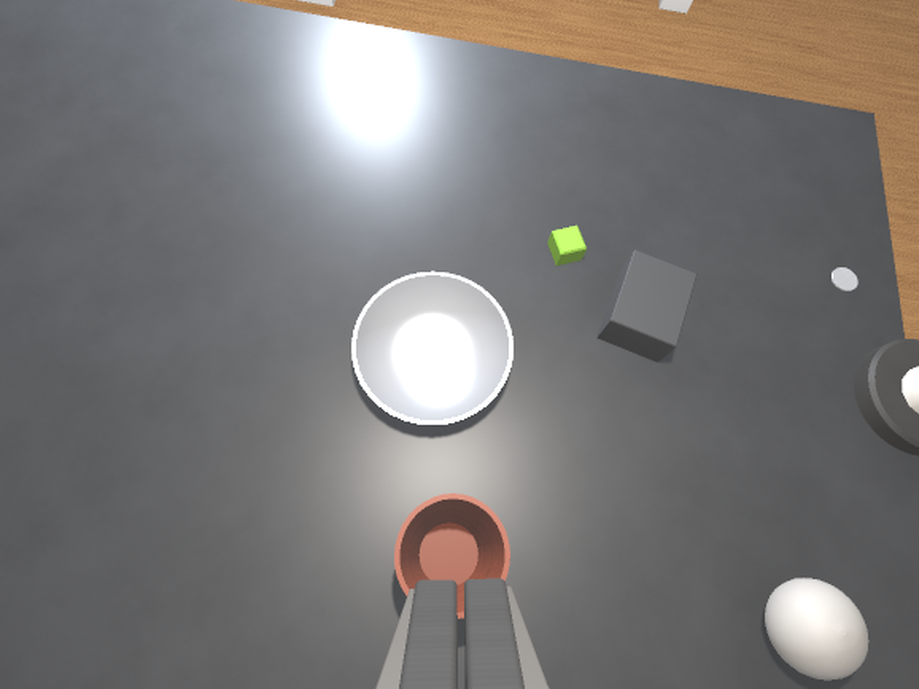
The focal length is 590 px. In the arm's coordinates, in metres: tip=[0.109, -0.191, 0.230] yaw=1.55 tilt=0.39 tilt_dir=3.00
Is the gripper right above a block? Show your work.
Block: pixel (647, 306)
Going straight down, the gripper lands at: (437, 572)
Error right in the picture ~ 0.157 m
Error up in the picture ~ 0.178 m
Picture right, in the arm's axes = (cos(yaw), sin(yaw)) = (cos(1.55), sin(1.55)) = (0.021, 1.000)
Picture up, in the arm's axes = (-sin(yaw), cos(yaw)) = (-1.000, 0.021)
Move = error right * picture right + error up * picture up = 0.157 * (0.021, 1.000) + 0.178 * (-1.000, 0.021) = (-0.175, 0.161) m
New position = tip + move = (0.109, -0.191) + (-0.175, 0.161) = (-0.066, -0.030) m
Distance to move = sqrt((-0.175)**2 + 0.161**2) = 0.238 m
Lined up (within 0.02 m)? 0.238 >= 0.02, so no
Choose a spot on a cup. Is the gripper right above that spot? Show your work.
Cup: pixel (452, 544)
Going straight down, the gripper lands at: (437, 572)
Error right in the picture ~ 0.010 m
Error up in the picture ~ 0.017 m
Picture right, in the arm's axes = (cos(yaw), sin(yaw)) = (cos(1.55), sin(1.55)) = (0.021, 1.000)
Picture up, in the arm's axes = (-sin(yaw), cos(yaw)) = (-1.000, 0.021)
Move = error right * picture right + error up * picture up = 0.010 * (0.021, 1.000) + 0.017 * (-1.000, 0.021) = (-0.017, 0.010) m
New position = tip + move = (0.109, -0.191) + (-0.017, 0.010) = (0.092, -0.181) m
Distance to move = sqrt((-0.017)**2 + 0.010**2) = 0.01972 m
Lined up (within 0.02 m)? 0.01972 < 0.02, so yes
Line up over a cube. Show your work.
Cube: pixel (566, 245)
Going straight down, the gripper lands at: (437, 572)
Error right in the picture ~ 0.104 m
Error up in the picture ~ 0.238 m
Picture right, in the arm's axes = (cos(yaw), sin(yaw)) = (cos(1.55), sin(1.55)) = (0.021, 1.000)
Picture up, in the arm's axes = (-sin(yaw), cos(yaw)) = (-1.000, 0.021)
Move = error right * picture right + error up * picture up = 0.104 * (0.021, 1.000) + 0.238 * (-1.000, 0.021) = (-0.236, 0.109) m
New position = tip + move = (0.109, -0.191) + (-0.236, 0.109) = (-0.127, -0.082) m
Distance to move = sqrt((-0.236)**2 + 0.109**2) = 0.260 m
Lined up to begin with (within 0.02 m)? 0.260 >= 0.02, so no
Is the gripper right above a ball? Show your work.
Ball: pixel (816, 629)
Going straight down, the gripper lands at: (437, 572)
Error right in the picture ~ 0.225 m
Error up in the picture ~ -0.035 m
Picture right, in the arm's axes = (cos(yaw), sin(yaw)) = (cos(1.55), sin(1.55)) = (0.021, 1.000)
Picture up, in the arm's axes = (-sin(yaw), cos(yaw)) = (-1.000, 0.021)
Move = error right * picture right + error up * picture up = 0.225 * (0.021, 1.000) + (-0.035) * (-1.000, 0.021) = (0.040, 0.224) m
New position = tip + move = (0.109, -0.191) + (0.040, 0.224) = (0.149, 0.033) m
Distance to move = sqrt(0.040**2 + 0.224**2) = 0.228 m
Lined up (within 0.02 m)? 0.228 >= 0.02, so no
